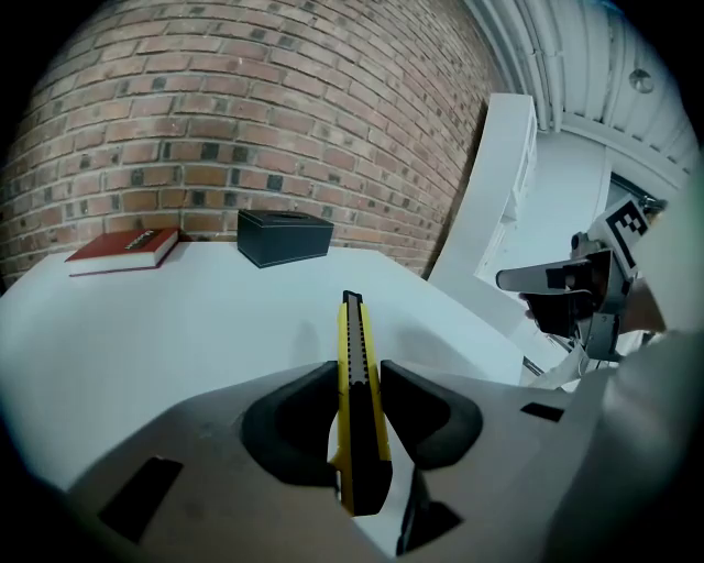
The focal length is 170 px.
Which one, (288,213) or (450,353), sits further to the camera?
(288,213)

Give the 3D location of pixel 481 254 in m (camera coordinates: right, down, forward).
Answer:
(0.658, -0.137, 0.732)

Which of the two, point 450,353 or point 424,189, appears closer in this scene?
point 450,353

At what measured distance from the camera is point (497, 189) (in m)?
0.622

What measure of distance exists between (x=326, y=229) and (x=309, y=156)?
22.0 centimetres

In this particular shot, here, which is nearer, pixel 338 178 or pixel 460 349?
pixel 460 349

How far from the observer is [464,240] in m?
0.797

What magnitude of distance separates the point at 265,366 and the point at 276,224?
24.4 centimetres

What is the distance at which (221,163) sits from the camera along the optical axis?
280mm

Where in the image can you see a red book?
(124, 250)

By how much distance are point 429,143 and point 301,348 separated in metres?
0.858

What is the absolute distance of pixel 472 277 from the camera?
77.7 centimetres

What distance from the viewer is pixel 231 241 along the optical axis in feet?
1.269

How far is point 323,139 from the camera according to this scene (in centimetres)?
37.6

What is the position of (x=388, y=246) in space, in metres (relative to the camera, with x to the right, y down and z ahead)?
(0.161, -0.158, 0.747)

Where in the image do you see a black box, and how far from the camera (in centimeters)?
(284, 236), 31.2 centimeters

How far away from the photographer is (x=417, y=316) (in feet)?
1.013

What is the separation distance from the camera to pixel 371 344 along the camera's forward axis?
11.9cm

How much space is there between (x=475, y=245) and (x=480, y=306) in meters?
0.320
